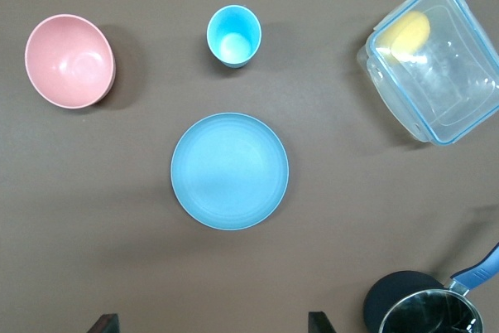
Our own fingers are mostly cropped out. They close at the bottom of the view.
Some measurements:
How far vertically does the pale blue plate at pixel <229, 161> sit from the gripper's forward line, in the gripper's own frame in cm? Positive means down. -8.1
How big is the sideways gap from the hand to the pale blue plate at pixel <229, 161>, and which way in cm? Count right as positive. 0.3
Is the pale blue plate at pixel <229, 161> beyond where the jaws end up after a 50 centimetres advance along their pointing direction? No
